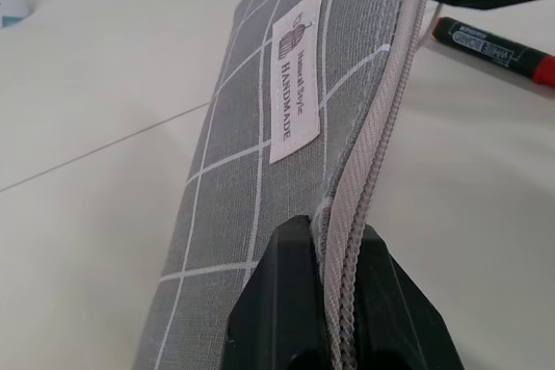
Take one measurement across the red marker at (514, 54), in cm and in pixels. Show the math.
Physical size ≈ 1.8 cm
Opposite edges: (509, 69), (518, 44)
Size in pixels = √((518 - 509)² + (69 - 44)²) = 27 px
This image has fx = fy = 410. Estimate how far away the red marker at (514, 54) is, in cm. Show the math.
Distance from the camera = focal length · physical size / size in pixels = 410 · 1.8 / 27 = 27.3 cm
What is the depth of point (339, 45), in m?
0.122
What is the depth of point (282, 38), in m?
0.160
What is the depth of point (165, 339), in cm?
13.0
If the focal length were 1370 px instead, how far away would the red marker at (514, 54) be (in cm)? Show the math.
Distance from the camera = focal length · physical size / size in pixels = 1370 · 1.8 / 27 = 91.3 cm
